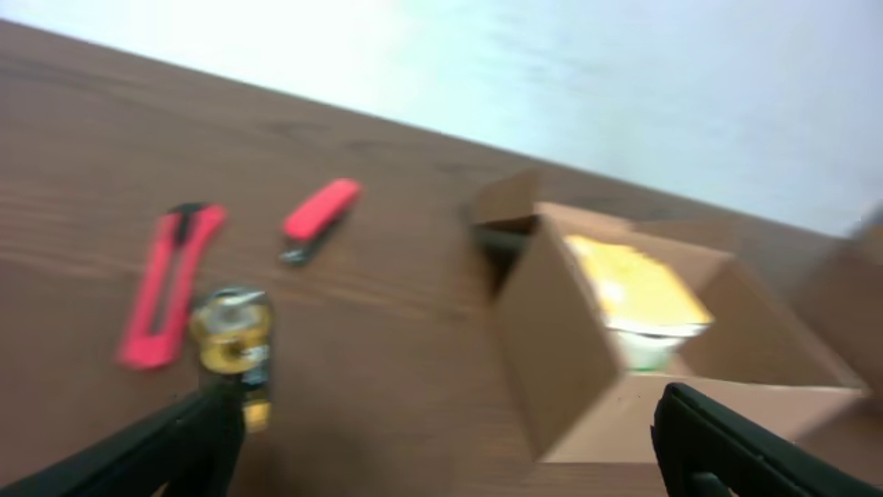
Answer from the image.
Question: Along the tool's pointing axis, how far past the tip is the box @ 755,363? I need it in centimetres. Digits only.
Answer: 19.9

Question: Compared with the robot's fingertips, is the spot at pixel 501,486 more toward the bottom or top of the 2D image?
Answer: bottom

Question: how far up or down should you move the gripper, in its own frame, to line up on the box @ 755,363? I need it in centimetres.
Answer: 15.7 down

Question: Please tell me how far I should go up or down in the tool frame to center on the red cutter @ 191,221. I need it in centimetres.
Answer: 5.2 down

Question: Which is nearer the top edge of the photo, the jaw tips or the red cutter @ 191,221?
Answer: the red cutter @ 191,221

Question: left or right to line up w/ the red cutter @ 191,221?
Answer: left

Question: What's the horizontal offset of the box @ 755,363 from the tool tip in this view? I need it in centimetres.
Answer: 24.0 to the right

